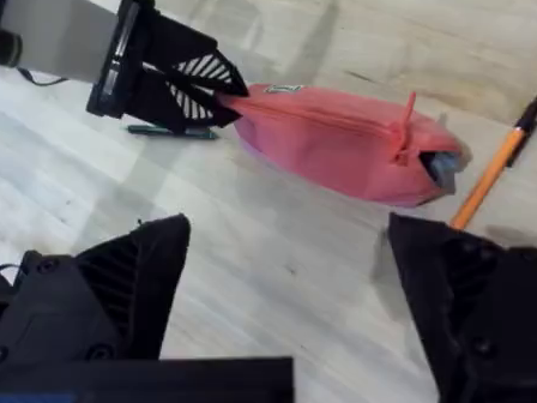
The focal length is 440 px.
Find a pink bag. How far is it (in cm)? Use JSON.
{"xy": [355, 142], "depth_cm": 35.8}
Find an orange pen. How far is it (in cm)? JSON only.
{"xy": [517, 138], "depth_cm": 36.9}
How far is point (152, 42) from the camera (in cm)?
35.2
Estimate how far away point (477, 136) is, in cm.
39.0
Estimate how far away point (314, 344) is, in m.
0.44
